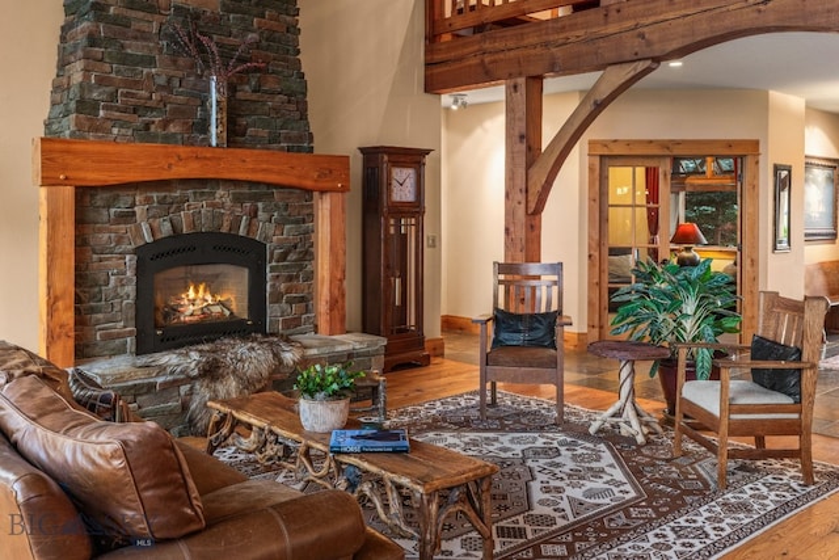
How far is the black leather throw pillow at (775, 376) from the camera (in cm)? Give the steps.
Edges: (755, 335), (799, 402)
Physical size ≈ 40.1 cm
Size in the image = sqrt((799 - 755)^2 + (402 - 335)^2) = 80 px
Focal length ≈ 800 px
Depth = focal length * physical size / size in the image = 800 * 40.1 / 80 = 401.0 cm
